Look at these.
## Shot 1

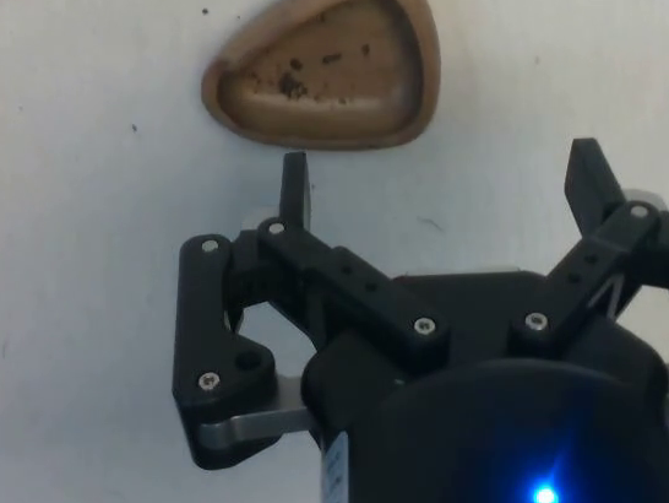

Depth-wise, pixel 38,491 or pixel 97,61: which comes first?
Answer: pixel 97,61
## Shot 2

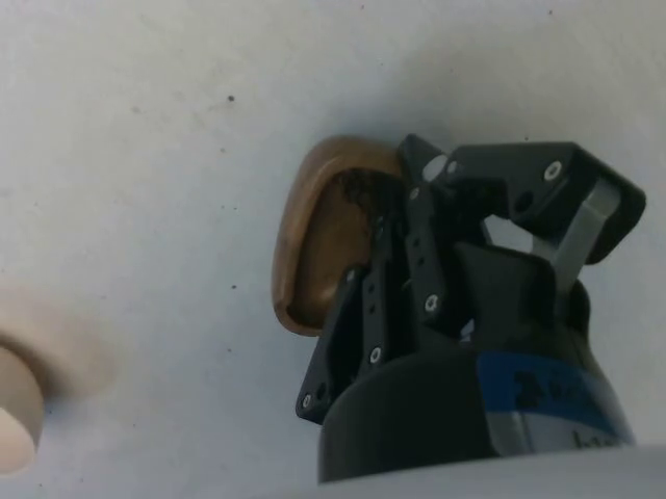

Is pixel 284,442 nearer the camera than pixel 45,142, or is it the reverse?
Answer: pixel 45,142
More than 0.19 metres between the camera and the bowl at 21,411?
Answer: yep
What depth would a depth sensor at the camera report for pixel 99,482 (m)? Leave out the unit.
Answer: 0.557
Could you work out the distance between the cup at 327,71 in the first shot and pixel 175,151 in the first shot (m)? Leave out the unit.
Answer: 0.079
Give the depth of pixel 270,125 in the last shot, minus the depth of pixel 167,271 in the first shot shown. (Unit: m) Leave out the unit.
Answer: -0.074
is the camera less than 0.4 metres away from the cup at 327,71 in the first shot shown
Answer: yep
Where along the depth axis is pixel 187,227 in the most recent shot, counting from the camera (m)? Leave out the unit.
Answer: 0.348
